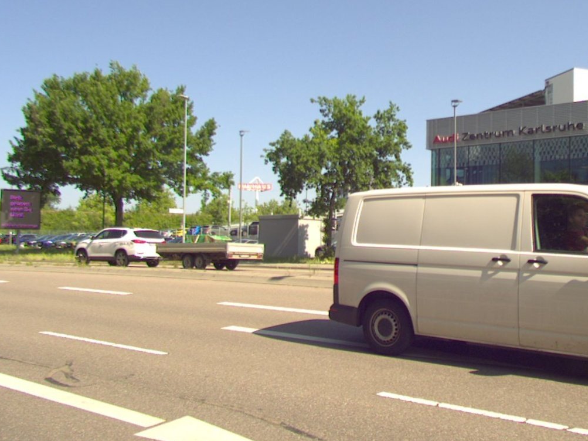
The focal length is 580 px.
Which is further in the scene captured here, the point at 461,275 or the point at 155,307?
the point at 155,307

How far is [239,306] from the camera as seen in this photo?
11.3 meters

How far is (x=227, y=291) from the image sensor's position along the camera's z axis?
14339 millimetres

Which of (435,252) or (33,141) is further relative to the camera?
(33,141)

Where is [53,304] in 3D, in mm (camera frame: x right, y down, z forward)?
(-4850, 1679, 12841)

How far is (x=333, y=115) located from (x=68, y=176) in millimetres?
18386

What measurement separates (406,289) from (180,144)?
38.5 meters

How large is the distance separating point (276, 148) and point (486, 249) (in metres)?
25.2

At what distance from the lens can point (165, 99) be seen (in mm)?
46685

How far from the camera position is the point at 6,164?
4359cm

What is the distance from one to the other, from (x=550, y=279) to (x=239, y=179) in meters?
35.3

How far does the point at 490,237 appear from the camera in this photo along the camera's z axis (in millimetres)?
6926

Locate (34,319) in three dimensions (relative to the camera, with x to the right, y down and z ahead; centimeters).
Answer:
(-432, 162, 1062)

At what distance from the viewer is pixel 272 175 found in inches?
1179

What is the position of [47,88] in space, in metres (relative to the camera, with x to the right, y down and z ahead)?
(-17.41, -9.22, 44.92)

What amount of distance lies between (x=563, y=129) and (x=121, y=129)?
3179 centimetres

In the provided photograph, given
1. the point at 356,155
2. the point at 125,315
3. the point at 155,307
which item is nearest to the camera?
the point at 125,315

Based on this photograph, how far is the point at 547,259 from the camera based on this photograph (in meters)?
5.38

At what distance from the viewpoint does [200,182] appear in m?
46.3

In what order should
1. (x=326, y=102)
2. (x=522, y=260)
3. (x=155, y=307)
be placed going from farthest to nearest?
(x=326, y=102) → (x=155, y=307) → (x=522, y=260)

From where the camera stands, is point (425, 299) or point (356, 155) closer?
point (425, 299)

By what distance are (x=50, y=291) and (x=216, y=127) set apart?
108 ft

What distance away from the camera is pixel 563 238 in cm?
545
